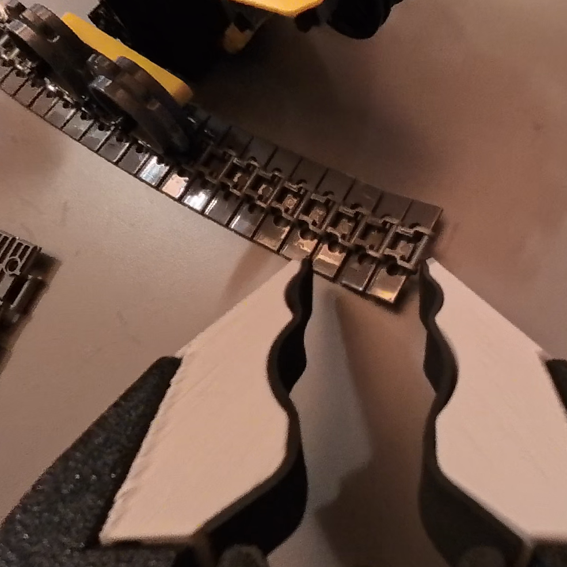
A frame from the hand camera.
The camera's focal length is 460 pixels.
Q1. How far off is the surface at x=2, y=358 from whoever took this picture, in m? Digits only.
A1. 0.204

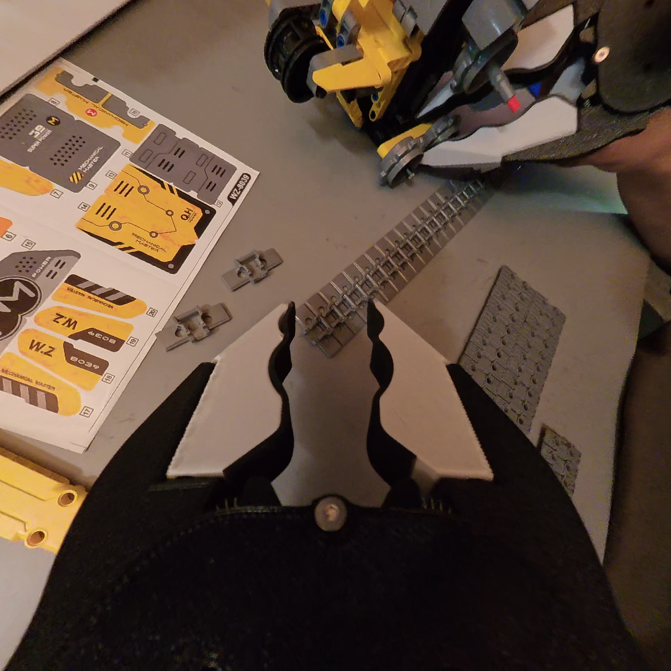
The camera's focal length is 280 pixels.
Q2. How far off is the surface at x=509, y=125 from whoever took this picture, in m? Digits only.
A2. 0.189

